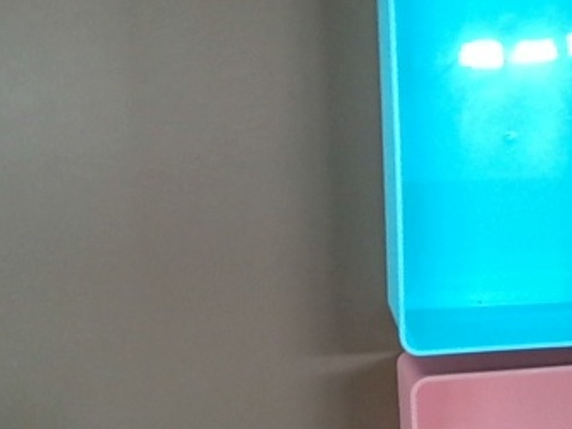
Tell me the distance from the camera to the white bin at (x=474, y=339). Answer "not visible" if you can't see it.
not visible
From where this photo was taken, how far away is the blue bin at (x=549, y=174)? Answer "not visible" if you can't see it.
58.9 cm
